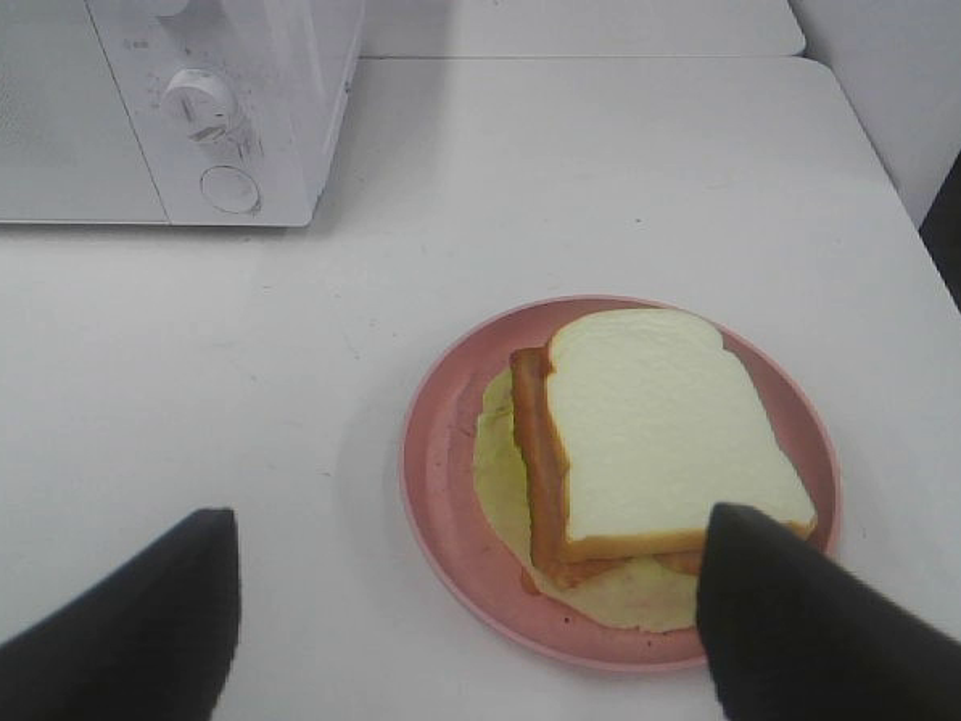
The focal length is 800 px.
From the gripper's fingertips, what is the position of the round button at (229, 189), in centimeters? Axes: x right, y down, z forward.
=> (-14.9, -13.4, 38.0)
